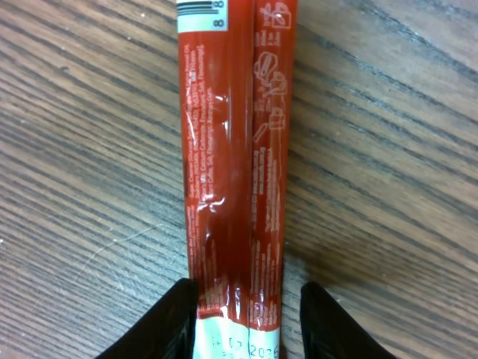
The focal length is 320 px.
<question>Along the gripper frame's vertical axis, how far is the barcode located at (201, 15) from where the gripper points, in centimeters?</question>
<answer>7.4 cm up</answer>
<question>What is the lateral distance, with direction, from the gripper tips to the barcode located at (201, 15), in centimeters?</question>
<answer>1.1 cm to the left</answer>
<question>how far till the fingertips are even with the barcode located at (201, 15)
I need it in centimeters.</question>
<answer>1.1 cm</answer>
